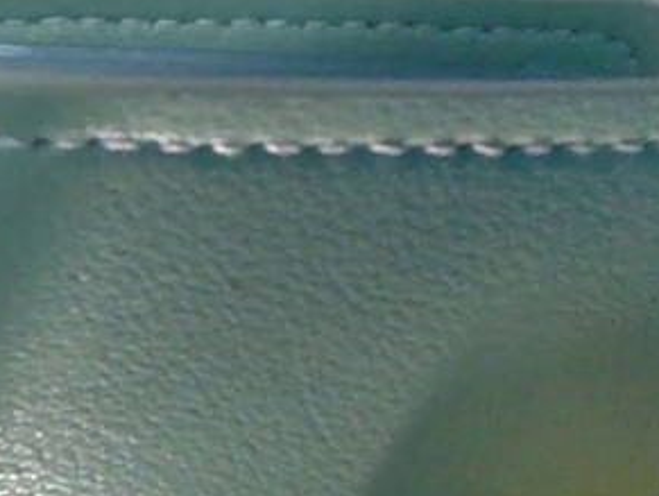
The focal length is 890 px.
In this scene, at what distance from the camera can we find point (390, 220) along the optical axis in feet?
0.182

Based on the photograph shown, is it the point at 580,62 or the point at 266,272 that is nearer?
the point at 266,272

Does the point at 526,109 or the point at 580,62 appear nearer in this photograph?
the point at 526,109

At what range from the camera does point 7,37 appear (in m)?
0.068

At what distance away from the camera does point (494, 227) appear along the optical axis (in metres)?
0.057

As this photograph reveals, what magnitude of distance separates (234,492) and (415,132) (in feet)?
0.090

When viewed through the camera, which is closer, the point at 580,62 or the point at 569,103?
the point at 569,103

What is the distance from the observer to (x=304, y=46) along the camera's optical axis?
73mm

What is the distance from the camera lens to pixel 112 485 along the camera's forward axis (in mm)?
60

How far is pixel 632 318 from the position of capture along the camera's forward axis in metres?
0.063

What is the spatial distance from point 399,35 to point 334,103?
24 millimetres

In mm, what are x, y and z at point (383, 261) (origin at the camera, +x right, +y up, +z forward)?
(3, -1, 56)

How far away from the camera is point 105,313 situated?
0.054m

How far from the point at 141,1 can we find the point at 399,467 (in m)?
0.040

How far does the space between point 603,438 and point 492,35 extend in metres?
0.033

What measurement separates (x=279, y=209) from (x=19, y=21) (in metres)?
0.031

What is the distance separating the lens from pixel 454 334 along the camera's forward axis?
0.060 metres

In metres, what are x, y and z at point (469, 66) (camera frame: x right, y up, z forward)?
(0.012, 0.016, 0.076)

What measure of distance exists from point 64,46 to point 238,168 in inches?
1.01

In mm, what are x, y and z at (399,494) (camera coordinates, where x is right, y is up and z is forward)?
(5, -17, 64)

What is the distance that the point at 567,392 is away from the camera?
64 millimetres
